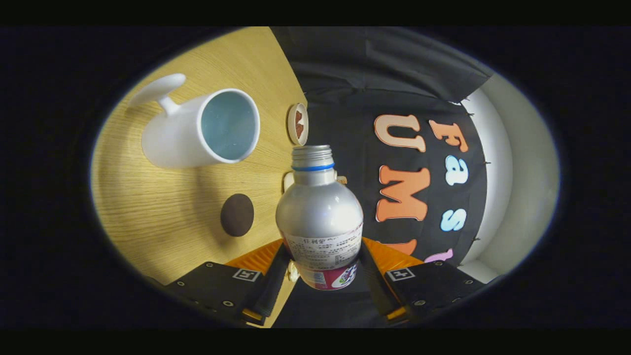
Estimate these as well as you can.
Estimate depth: the spot at (290, 110). Measure in metres. Tell me briefly.

The depth is 0.472 m.

How far away from the viewer does the spot at (217, 168) sit in metres? Tell me briefly.

The depth is 0.200 m.

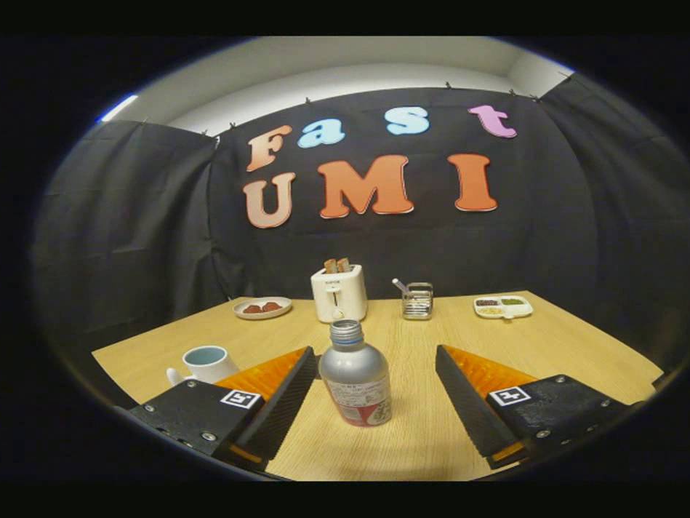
Estimate depth: the spot at (339, 182). Measure in metres. Tell me briefly.

The depth is 0.924 m.

How far away from the viewer does the spot at (187, 216) sit in metres? Tell me briefly.

The depth is 0.971 m.

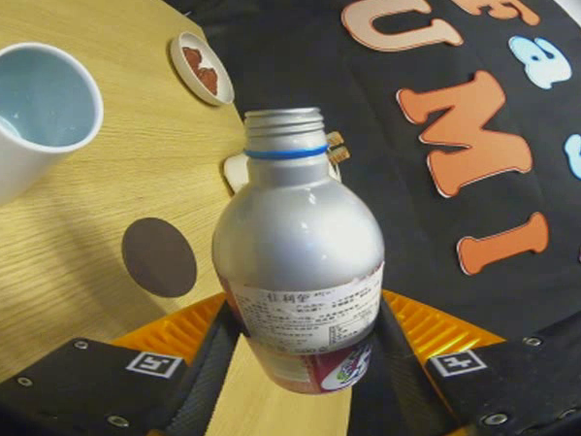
Estimate depth: the spot at (44, 74). Measure in metres. Tell me briefly.

The depth is 0.121 m.

How far away from the viewer does the spot at (450, 179) sit in metres? Tell me briefly.

The depth is 0.751 m.

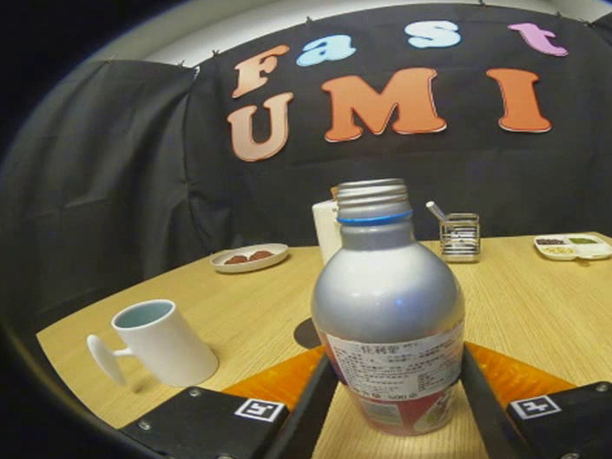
Estimate depth: the spot at (250, 134). Measure in metres. Tell me briefly.

The depth is 0.999 m.

How far away from the viewer does the spot at (542, 391) sit in metres? Tell me briefly.

The depth is 0.059 m.

